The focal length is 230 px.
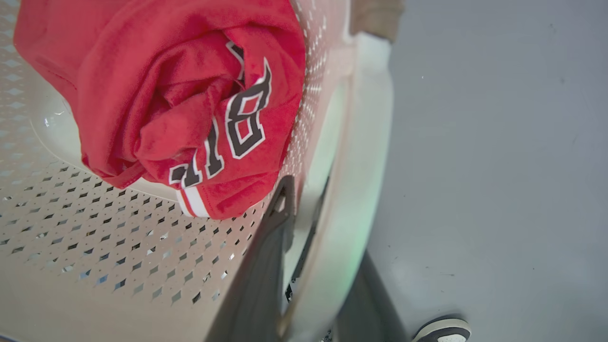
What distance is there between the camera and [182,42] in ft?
0.418

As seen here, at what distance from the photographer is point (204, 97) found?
14.3cm

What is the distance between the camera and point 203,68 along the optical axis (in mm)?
136

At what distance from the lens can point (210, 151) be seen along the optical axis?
15.6cm

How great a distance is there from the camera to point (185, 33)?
124mm

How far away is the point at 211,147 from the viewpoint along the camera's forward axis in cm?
15.6
